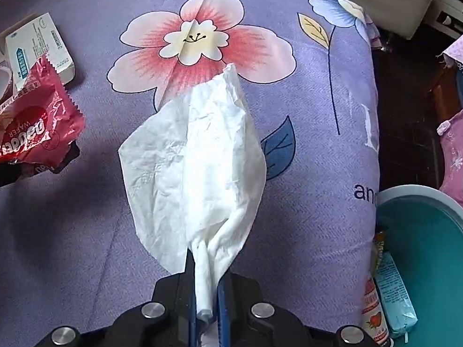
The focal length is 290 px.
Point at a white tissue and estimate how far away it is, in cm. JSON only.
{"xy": [193, 163], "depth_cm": 12.5}
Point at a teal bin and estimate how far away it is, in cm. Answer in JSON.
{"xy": [435, 244], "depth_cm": 26.1}
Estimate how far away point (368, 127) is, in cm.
19.5
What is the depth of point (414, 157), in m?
0.715
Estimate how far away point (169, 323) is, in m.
0.074
